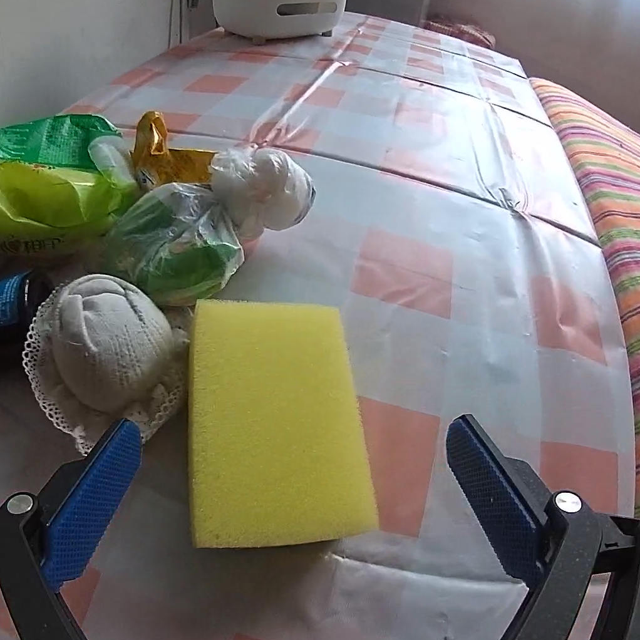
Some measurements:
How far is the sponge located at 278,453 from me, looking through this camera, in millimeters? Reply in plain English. The camera is separated from the sponge located at 278,453 by 115 mm.
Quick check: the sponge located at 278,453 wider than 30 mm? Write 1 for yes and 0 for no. 1
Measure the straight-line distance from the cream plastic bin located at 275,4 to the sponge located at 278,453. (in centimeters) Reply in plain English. Measured point to point, the cream plastic bin located at 275,4 and the sponge located at 278,453 are 56.0 cm apart.
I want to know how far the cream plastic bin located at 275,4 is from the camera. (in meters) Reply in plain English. The camera sees the cream plastic bin located at 275,4 at a depth of 0.405 m.
